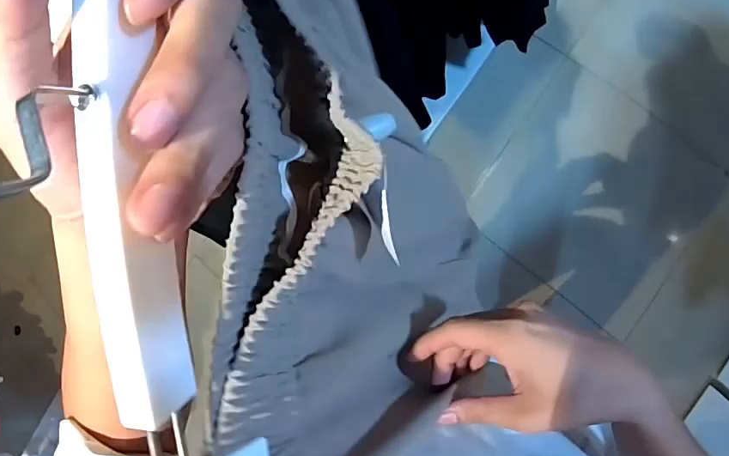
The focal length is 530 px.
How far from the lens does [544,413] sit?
30.8 cm

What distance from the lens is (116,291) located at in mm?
139

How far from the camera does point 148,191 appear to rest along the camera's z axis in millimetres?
135

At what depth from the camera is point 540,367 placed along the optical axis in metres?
0.311

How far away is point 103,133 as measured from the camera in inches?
5.17

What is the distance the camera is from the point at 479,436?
0.353 m

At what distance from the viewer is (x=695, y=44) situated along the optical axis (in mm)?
1298

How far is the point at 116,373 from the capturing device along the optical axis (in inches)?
5.65

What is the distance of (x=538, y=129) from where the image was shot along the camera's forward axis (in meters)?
1.387
